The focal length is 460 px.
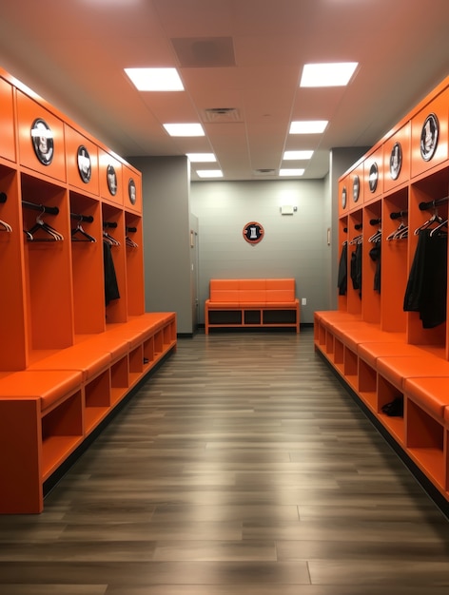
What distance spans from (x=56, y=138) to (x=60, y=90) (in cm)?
150

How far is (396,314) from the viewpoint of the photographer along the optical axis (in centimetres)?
429

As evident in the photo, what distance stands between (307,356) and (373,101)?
10.5 ft

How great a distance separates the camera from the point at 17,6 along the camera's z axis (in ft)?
10.1

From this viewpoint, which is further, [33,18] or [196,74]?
[196,74]

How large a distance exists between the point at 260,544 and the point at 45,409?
121cm

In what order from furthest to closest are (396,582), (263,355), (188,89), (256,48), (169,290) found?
(169,290) → (263,355) → (188,89) → (256,48) → (396,582)

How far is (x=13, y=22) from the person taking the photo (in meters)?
3.30

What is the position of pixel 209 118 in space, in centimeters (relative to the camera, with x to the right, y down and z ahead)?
(-17, -213, 548)

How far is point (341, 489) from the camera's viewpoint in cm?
251

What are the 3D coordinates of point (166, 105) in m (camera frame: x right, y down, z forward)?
(-0.63, -2.11, 5.08)

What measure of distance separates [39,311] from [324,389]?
2.72m

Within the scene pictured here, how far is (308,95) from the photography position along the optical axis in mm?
4797

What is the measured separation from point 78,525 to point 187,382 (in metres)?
2.74

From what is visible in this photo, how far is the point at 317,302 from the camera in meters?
9.38

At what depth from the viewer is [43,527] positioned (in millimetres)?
2156

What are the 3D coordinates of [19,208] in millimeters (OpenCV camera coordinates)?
(-1236, -536, 2789)

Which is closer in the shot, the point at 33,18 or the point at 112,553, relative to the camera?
the point at 112,553

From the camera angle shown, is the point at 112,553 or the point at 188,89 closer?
the point at 112,553

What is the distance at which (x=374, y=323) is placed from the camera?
502 cm

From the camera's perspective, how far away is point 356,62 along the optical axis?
4.02m

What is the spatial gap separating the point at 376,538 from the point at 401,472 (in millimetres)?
758

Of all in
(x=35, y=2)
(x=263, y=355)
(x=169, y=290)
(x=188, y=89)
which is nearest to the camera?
(x=35, y=2)
